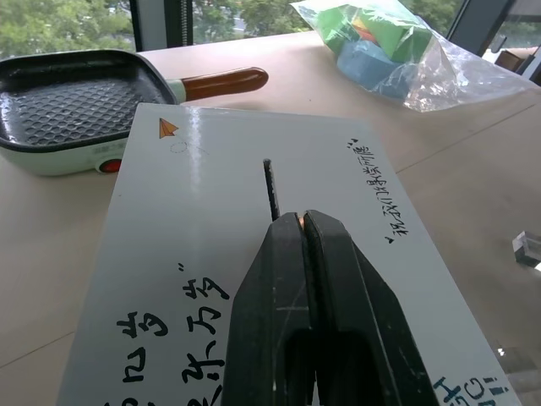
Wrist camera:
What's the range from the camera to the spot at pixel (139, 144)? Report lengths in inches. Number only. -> 5.5
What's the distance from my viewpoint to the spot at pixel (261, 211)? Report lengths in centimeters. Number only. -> 12.5
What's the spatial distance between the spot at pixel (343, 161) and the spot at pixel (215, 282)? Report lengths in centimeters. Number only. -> 8.5
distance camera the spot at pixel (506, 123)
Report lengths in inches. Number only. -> 21.1
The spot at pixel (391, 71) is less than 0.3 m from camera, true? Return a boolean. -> false
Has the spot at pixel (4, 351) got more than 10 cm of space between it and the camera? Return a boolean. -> true
